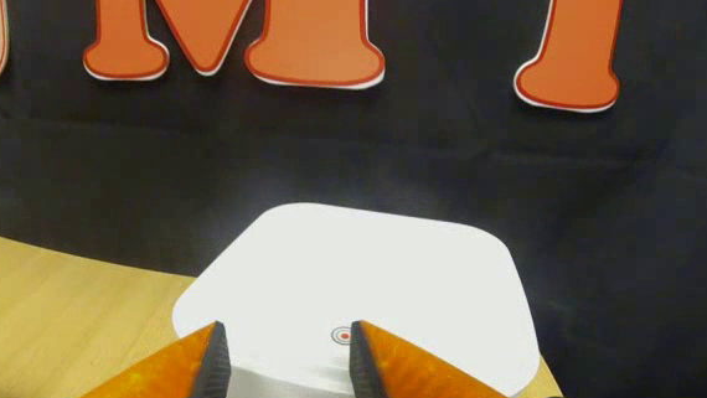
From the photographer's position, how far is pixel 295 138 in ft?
1.416

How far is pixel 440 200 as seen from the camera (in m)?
0.487

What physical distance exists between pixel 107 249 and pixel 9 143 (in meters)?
0.252

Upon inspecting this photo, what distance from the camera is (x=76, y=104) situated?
0.390m

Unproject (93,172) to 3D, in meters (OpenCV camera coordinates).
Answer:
(-0.351, -0.033, 0.457)

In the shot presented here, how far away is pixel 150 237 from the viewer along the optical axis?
52.6cm

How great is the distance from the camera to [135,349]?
0.419m

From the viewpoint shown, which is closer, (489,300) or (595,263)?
(489,300)

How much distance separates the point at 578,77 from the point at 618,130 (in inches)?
4.41

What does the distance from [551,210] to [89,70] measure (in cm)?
62.2

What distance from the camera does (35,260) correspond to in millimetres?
521

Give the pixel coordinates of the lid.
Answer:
(378, 285)

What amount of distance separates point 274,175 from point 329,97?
0.127 meters

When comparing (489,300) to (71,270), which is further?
(71,270)

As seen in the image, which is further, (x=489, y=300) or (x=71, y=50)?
(x=71, y=50)

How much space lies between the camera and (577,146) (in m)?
0.445

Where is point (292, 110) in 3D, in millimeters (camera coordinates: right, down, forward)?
(-64, -106, 411)

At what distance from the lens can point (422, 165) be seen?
457mm
